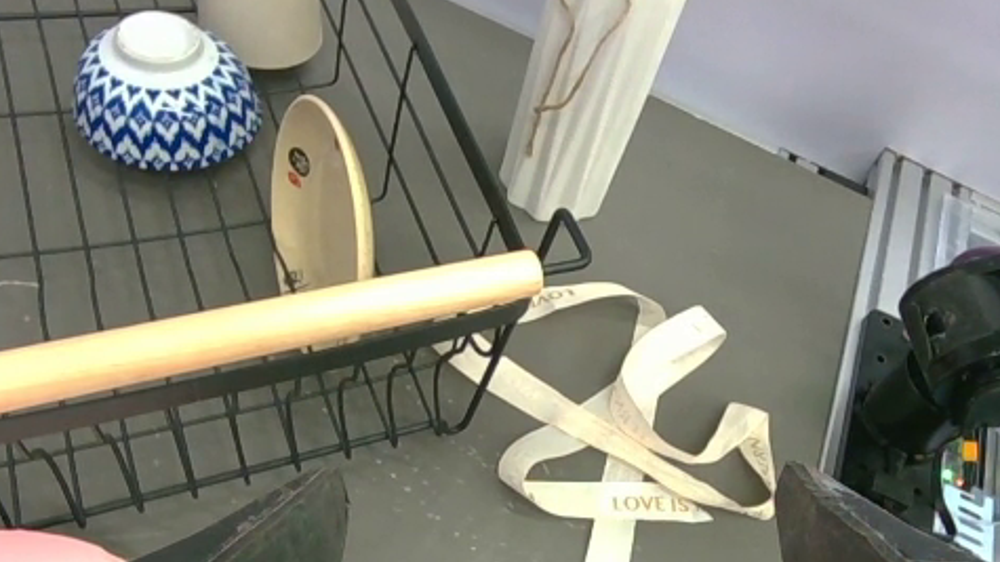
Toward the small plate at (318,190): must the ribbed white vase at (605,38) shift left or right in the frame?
left
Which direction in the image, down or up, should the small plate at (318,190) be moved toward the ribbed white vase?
up
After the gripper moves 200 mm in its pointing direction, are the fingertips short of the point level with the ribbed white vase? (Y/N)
Y
